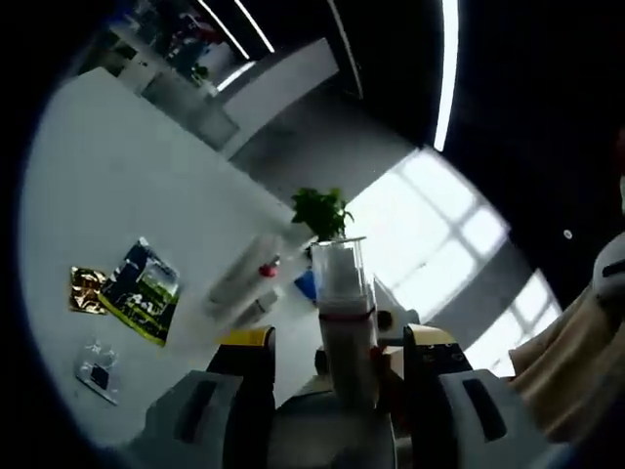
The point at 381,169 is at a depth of 2527 millimeters.
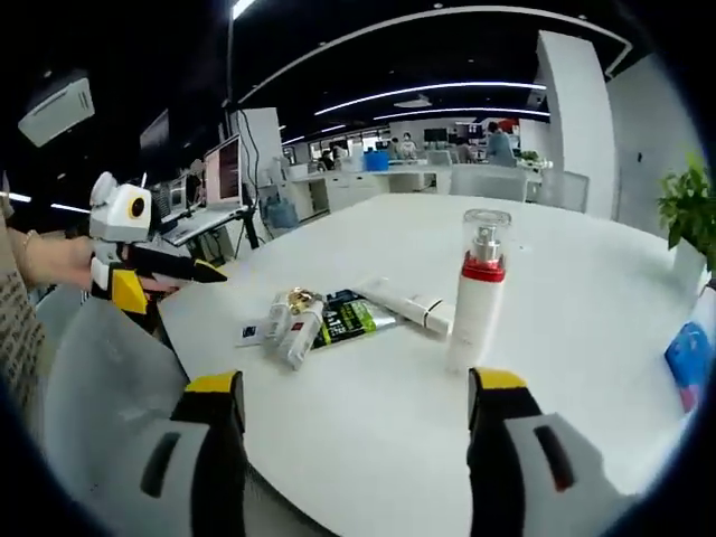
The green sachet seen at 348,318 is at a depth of 329 millimeters.
